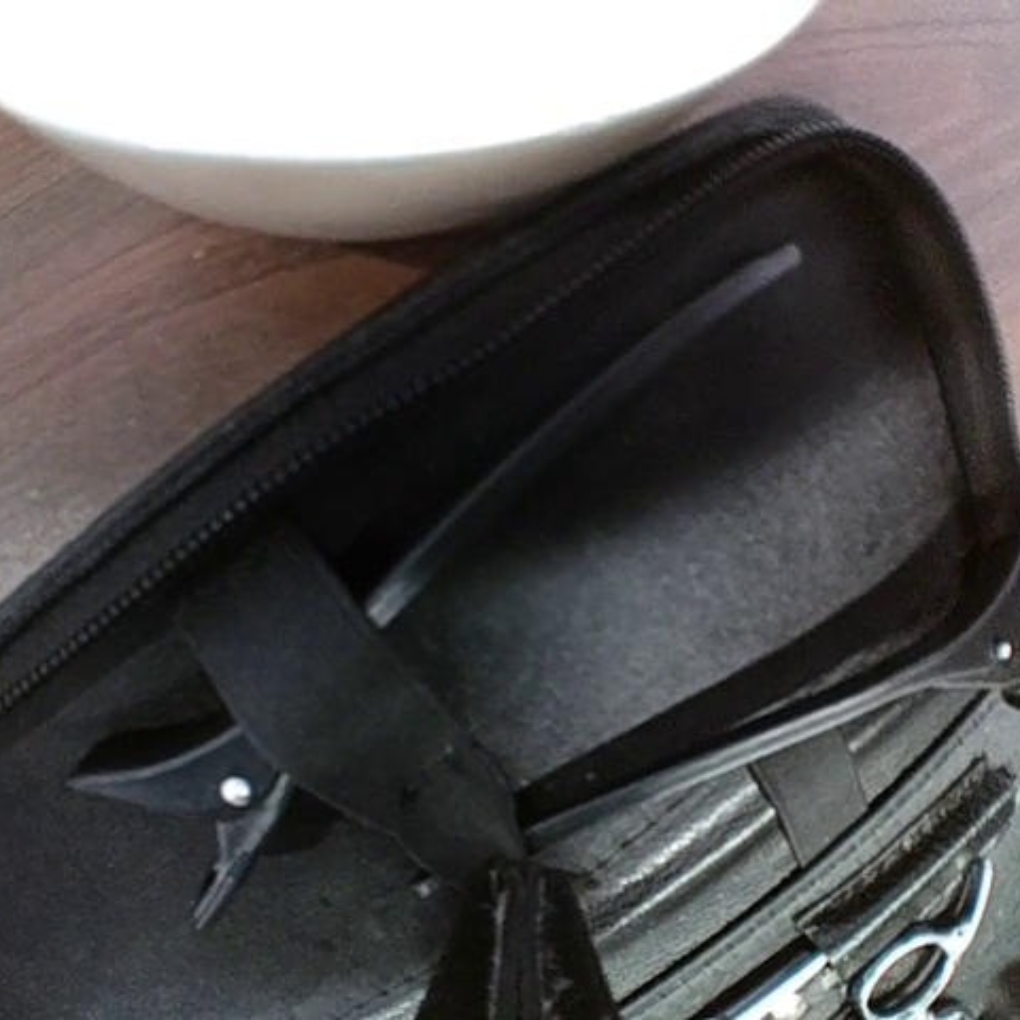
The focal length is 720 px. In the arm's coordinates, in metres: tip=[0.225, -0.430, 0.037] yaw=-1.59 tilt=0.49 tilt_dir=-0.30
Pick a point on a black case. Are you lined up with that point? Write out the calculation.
Black case: at (783, 525)
Going straight down, the gripper lands at: (500, 857)
Offset right in the picture ≈ 0.047 m
Offset up in the picture ≈ 0.055 m
Picture right, in the arm's axes = (cos(yaw), sin(yaw)) = (cos(-1.59), sin(-1.59)) = (-0.019, -1.000)
Picture up, in the arm's axes = (-sin(yaw), cos(yaw)) = (1.000, -0.019)
Move = offset right · picture right + offset up · picture up = 0.047 · (-0.019, -1.000) + 0.055 · (1.000, -0.019) = (0.054, -0.048) m
Target = tip + move = (0.225, -0.430) + (0.054, -0.048) = (0.279, -0.478) m
Length of the move = √(0.054² + (-0.048)²) = 0.072 m
Lined up (within 0.02 m)? 0.072 ≥ 0.02, so no
